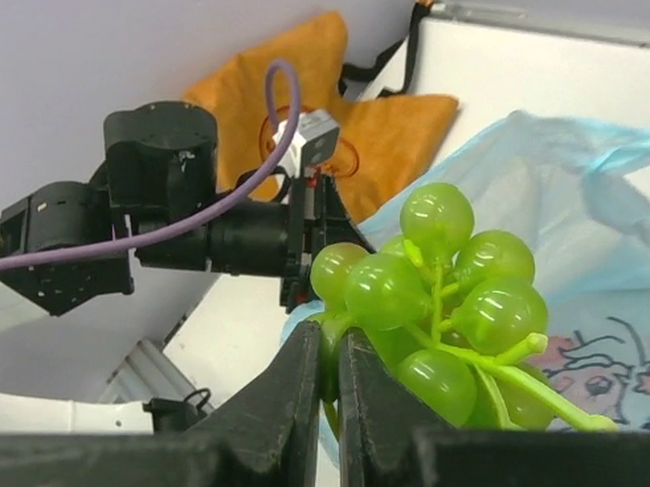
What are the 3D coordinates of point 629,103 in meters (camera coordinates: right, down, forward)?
(0.375, -0.171, 0.698)

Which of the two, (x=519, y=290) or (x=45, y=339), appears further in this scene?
(x=45, y=339)

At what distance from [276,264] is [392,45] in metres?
0.720

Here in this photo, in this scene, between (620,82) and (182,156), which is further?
(620,82)

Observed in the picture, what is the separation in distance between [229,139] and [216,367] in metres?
0.319

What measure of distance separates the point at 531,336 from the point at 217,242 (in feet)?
0.978

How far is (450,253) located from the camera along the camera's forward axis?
0.153 meters

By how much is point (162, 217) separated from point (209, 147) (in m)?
0.061

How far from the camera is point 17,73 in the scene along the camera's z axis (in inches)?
26.61

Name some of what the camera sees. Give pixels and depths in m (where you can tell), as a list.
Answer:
- grapes (453,294): 0.152 m
- bag (644,258)

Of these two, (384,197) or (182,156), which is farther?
(384,197)

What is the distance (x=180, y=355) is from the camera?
0.867 metres

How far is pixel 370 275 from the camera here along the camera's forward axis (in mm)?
143

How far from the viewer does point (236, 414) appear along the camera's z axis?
3.38 inches

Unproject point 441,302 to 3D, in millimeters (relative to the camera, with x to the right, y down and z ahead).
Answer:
(31, 16, 151)

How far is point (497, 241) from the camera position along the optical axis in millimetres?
154

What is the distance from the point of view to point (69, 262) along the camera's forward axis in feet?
1.237

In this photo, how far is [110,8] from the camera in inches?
28.18
